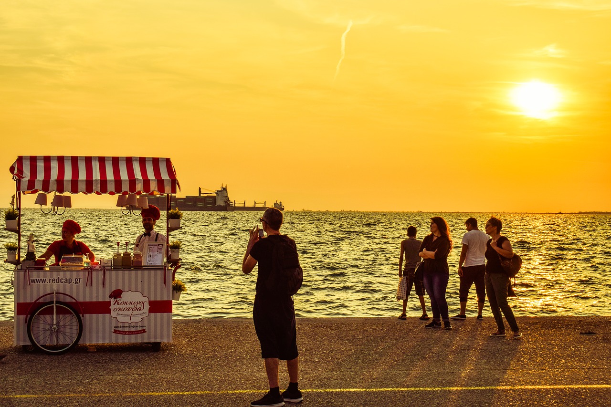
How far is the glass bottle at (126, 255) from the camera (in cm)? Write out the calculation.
Edge pixels: (126, 241), (126, 266)
Physical span ≈ 35.6 cm
Apparent span = 266 - 241 = 25 px
Focal length ≈ 670 px
Distance = focal length · physical span / apparent span = 670 · 35.6 / 25 = 954.1 cm
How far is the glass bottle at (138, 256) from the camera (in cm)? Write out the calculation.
Edge pixels: (137, 242), (136, 267)
Physical span ≈ 36.3 cm
Apparent span = √((137 - 136)² + (267 - 242)²) = 25 px
Distance = focal length · physical span / apparent span = 670 · 36.3 / 25 = 972.8 cm
